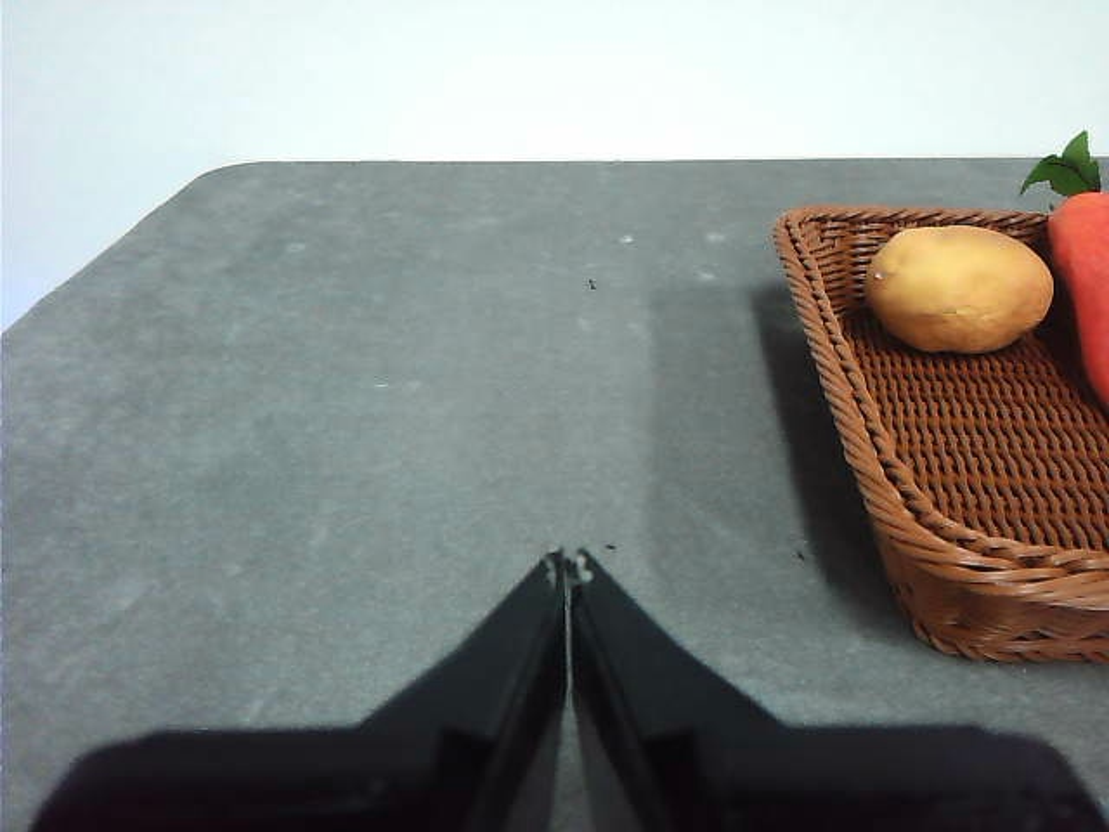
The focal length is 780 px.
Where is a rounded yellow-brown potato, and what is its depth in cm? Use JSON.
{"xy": [948, 286], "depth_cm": 36.3}
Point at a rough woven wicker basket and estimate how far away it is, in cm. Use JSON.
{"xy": [976, 455], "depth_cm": 32.9}
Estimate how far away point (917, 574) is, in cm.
22.9
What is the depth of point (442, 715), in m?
0.08
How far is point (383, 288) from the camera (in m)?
0.50
